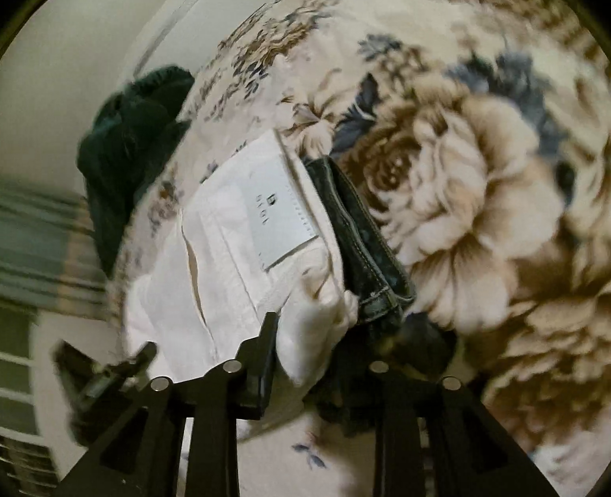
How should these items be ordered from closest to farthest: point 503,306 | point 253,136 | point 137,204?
point 503,306 < point 253,136 < point 137,204

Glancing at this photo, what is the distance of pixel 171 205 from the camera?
604 millimetres

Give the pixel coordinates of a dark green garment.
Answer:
(129, 147)

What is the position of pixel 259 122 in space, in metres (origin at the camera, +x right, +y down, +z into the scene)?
(-0.085, -0.235, 0.406)

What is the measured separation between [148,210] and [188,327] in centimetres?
76.1

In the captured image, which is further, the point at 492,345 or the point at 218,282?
the point at 218,282

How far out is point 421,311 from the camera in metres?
0.154

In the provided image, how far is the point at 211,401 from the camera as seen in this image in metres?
0.056

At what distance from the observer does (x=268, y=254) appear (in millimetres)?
159

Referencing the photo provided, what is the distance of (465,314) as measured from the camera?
0.133 m

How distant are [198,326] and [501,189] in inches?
10.77

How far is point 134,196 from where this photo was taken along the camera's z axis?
3.092 feet

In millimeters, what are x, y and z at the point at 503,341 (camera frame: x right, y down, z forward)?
(133, 61, 113)

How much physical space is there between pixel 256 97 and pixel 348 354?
52.4cm

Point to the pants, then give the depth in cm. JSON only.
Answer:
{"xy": [310, 328], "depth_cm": 9.0}

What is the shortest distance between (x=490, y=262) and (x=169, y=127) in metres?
1.185

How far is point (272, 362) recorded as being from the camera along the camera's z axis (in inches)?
3.45

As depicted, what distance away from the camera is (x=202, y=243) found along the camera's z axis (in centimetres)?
20.9
